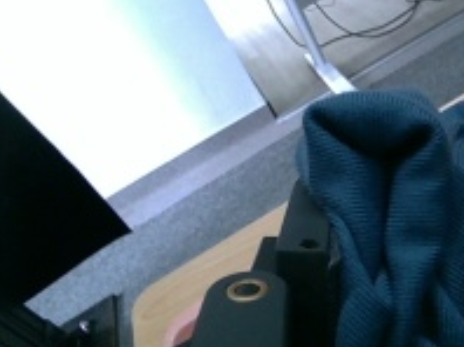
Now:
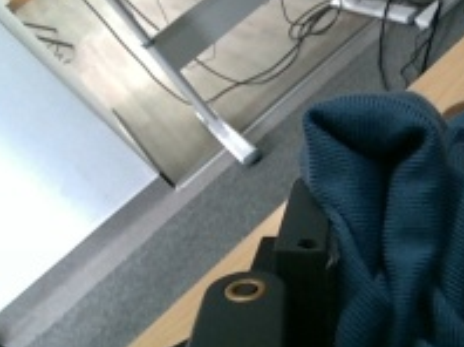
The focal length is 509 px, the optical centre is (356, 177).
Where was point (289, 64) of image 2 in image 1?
[402, 24]
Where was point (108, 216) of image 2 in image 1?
[213, 133]
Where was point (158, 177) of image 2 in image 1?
[264, 105]
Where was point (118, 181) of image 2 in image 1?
[229, 102]
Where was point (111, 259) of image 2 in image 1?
[210, 171]
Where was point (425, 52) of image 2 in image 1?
out of view
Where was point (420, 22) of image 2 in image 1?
out of view
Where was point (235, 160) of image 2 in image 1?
hidden
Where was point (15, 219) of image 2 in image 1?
[136, 116]
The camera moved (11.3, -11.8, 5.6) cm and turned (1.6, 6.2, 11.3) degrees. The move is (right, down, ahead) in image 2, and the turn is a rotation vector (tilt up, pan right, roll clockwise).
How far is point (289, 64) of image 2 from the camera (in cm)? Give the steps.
Match in image 1: (402, 24)
Lens distortion: small
Corrected for the turn = (402, 24) rotated by (-1.6, -6.2, -11.3) degrees = (318, 39)
Shift in x = 318 − 289 = 29 px
Pixels from centre = 318 − 356 = -38 px
Depth = (focal length × move right − pixels from centre × move ahead) / shift = (509 × 11.3 − (-38) × 5.6) / 29 = (5751.7 − (-212.8)) / 29 = 5964.5 / 29 = 205.7 cm
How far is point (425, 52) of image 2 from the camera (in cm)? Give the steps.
Match in image 1: out of view, so can't triangulate
Depth ≈ 167.0 cm
